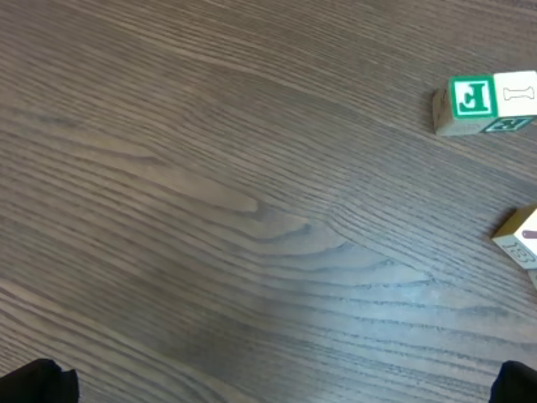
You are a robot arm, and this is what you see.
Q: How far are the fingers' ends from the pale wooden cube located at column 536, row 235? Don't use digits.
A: twenty-four centimetres
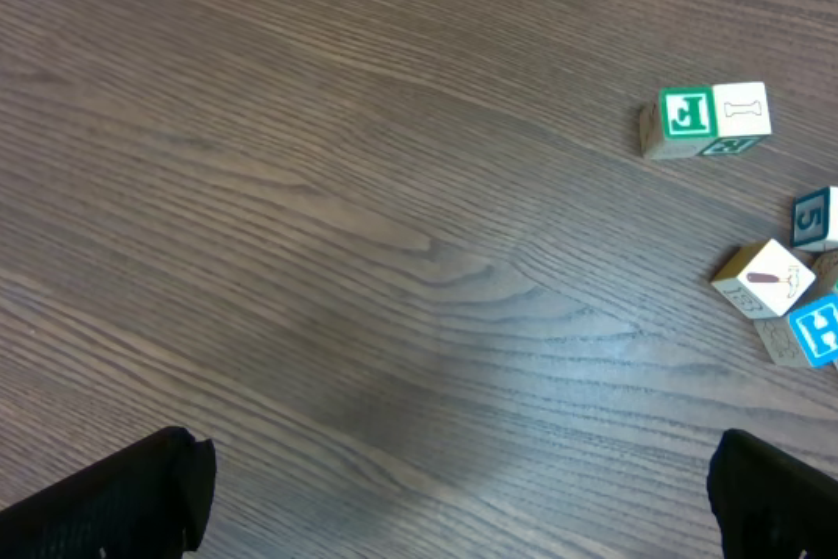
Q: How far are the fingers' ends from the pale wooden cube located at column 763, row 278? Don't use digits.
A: twenty-four centimetres
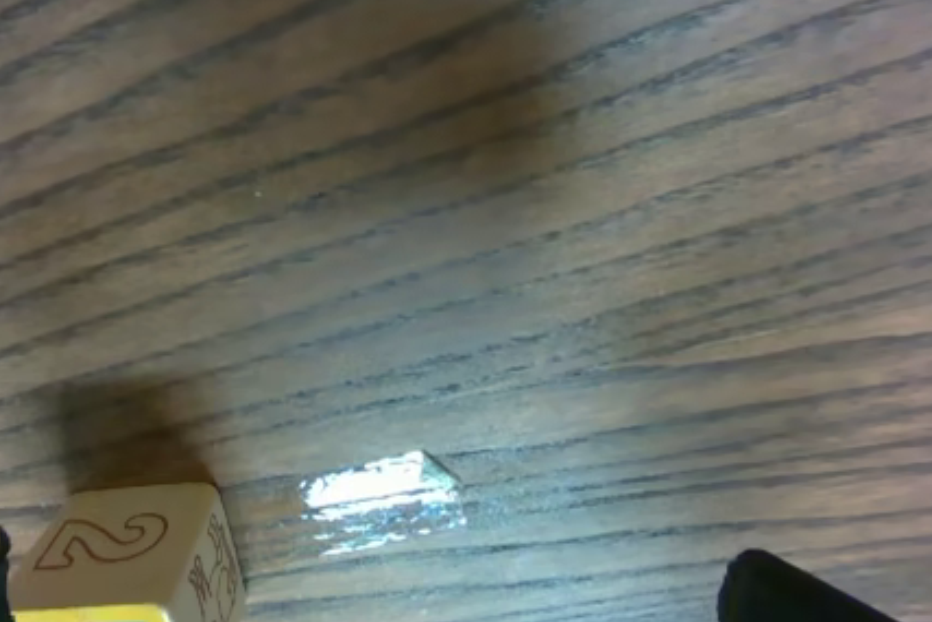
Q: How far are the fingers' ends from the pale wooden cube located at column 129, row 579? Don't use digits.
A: four centimetres
